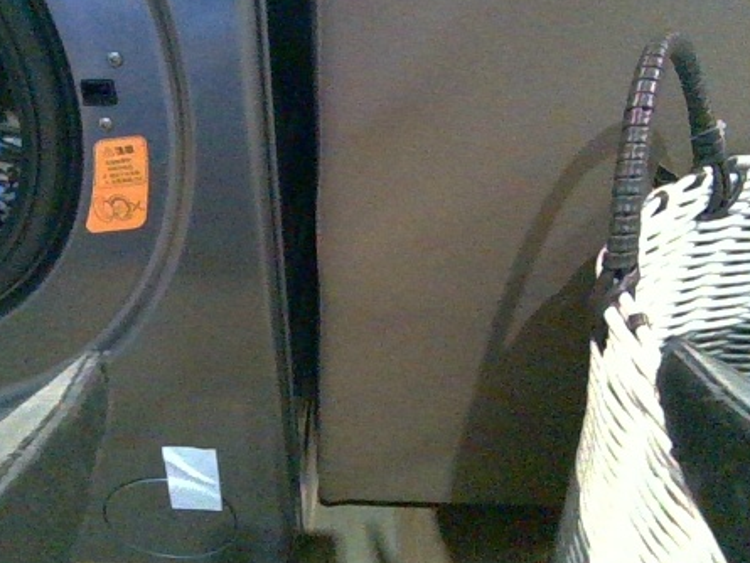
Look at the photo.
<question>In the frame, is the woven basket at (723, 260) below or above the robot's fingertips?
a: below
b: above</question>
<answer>b: above</answer>
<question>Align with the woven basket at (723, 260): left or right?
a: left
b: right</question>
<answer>b: right</answer>
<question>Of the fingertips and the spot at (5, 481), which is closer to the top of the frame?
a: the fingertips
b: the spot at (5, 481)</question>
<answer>a: the fingertips</answer>
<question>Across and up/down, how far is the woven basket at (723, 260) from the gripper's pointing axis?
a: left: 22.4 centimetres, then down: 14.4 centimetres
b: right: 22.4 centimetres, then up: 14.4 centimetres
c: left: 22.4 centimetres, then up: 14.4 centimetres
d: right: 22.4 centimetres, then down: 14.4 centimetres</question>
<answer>d: right: 22.4 centimetres, then down: 14.4 centimetres</answer>
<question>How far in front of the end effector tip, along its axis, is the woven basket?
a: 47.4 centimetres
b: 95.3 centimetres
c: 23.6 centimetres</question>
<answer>c: 23.6 centimetres</answer>
